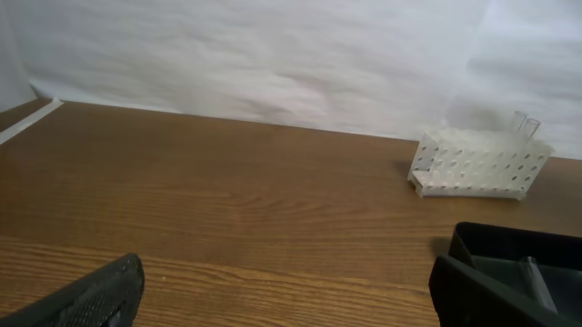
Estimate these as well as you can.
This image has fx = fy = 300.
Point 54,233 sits 32.4 cm from the camera.
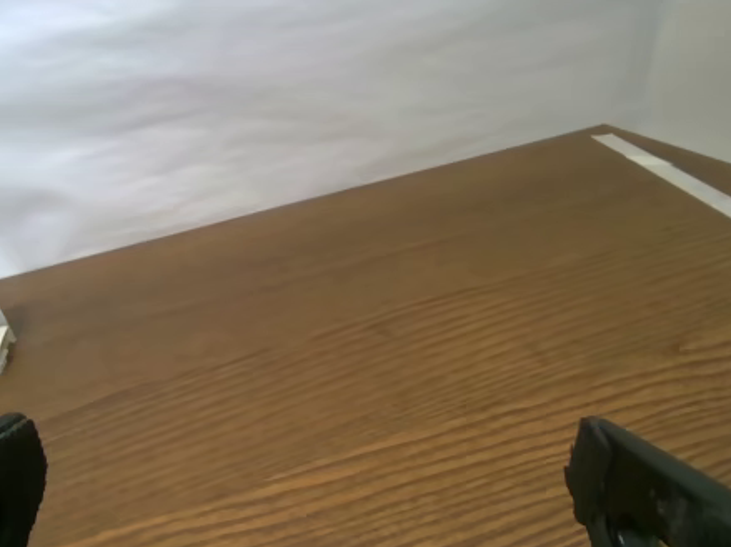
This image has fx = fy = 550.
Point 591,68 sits 71.1 cm from the camera.
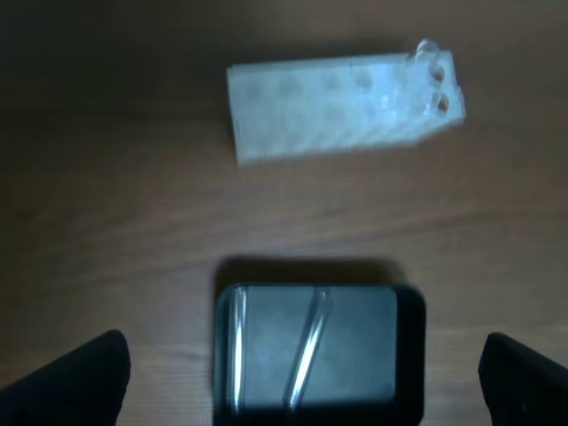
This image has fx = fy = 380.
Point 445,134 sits 39.7 cm from the camera.
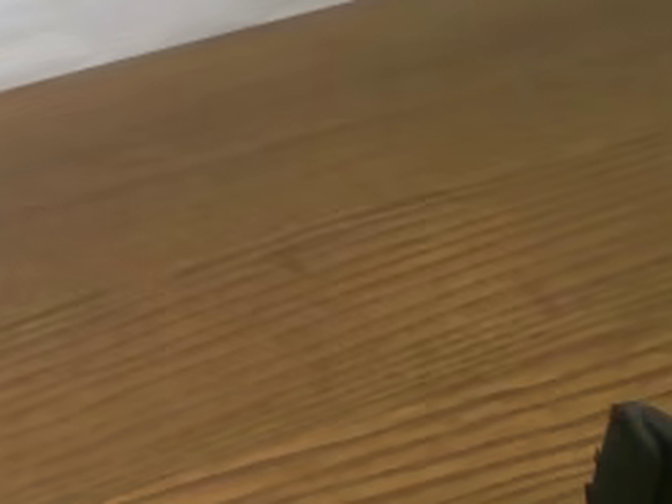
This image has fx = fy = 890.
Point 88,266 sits 42.6 cm from the camera.
